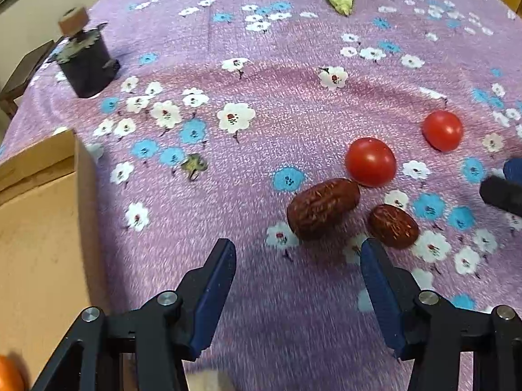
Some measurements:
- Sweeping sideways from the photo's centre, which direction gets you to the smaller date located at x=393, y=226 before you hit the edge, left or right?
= right
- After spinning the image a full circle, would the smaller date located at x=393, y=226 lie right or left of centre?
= right
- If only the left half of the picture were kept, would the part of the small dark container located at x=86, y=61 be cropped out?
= no
